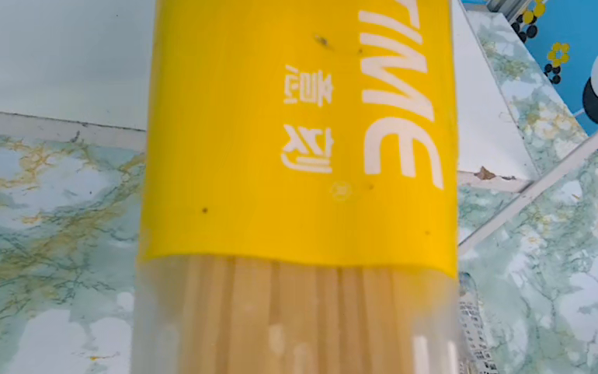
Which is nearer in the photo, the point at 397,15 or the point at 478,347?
the point at 397,15

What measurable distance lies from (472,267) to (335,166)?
42.0cm

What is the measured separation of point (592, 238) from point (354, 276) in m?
0.589

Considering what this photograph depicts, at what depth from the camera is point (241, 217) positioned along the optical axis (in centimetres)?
8.0

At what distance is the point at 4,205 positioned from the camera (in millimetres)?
327

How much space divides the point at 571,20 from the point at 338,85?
791 millimetres

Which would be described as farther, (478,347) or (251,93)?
(478,347)

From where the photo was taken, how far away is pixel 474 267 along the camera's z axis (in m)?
0.475

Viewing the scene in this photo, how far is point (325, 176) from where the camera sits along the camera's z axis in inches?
3.46

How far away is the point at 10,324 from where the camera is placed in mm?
290

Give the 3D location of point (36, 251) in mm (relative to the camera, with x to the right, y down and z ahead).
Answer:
(-164, 38, 320)

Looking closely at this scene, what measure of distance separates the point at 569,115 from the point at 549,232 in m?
0.224

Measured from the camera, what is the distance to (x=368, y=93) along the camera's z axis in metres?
0.098

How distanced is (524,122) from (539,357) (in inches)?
11.71

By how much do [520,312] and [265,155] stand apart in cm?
44.8

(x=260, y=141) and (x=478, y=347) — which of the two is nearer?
(x=260, y=141)

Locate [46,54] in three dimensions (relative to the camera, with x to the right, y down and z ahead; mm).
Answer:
(-94, -46, 198)

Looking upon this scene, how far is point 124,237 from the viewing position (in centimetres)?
35.0

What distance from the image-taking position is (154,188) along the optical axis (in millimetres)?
87

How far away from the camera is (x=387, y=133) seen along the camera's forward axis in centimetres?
9.6

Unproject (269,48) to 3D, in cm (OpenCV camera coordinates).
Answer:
(-0.5, -2.3, 9.5)
